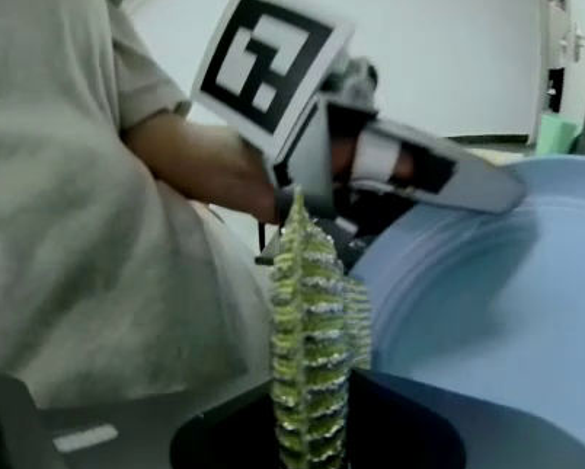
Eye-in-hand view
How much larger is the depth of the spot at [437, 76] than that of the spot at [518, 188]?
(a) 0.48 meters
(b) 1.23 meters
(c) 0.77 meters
(b) 1.23 meters
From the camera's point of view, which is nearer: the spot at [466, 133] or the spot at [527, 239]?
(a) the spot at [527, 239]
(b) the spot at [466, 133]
(a) the spot at [527, 239]
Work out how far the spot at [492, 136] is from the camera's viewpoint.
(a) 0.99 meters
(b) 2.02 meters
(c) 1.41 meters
(c) 1.41 meters
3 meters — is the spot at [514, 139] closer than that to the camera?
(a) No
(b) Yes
(b) Yes
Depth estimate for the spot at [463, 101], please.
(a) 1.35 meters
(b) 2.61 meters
(a) 1.35 meters
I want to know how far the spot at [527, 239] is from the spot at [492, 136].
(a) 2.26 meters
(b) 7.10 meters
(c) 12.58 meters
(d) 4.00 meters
(a) 2.26 meters
